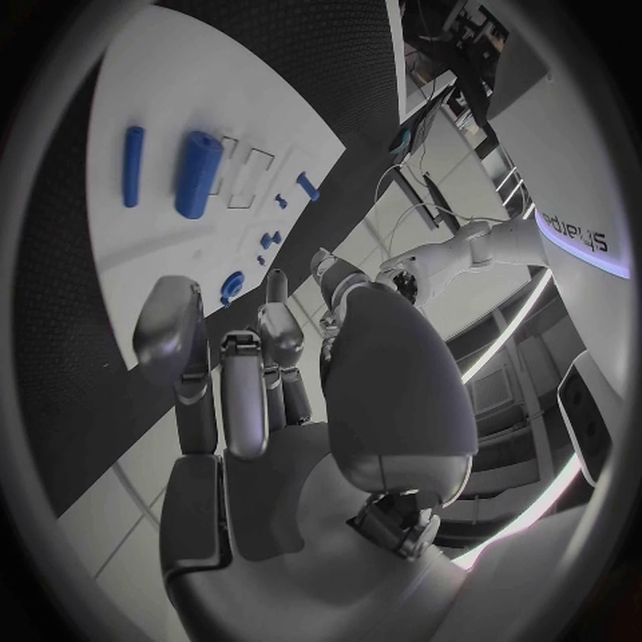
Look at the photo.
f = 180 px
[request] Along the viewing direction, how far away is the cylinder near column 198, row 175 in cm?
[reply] 11.2
